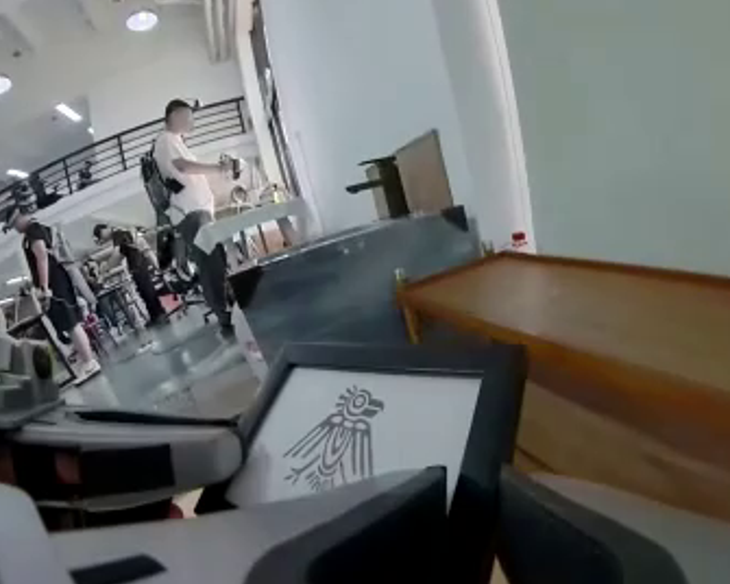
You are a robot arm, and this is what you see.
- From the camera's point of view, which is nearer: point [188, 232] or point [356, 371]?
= point [356, 371]
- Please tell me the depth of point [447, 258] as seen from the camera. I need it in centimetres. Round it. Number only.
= 74
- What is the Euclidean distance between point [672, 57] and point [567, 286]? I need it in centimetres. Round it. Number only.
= 47
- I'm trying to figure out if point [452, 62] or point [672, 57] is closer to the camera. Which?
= point [672, 57]
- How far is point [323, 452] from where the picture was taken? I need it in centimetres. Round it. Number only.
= 14
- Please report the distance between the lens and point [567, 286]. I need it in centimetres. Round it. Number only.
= 44
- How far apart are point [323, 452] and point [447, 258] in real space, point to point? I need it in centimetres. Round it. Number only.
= 65
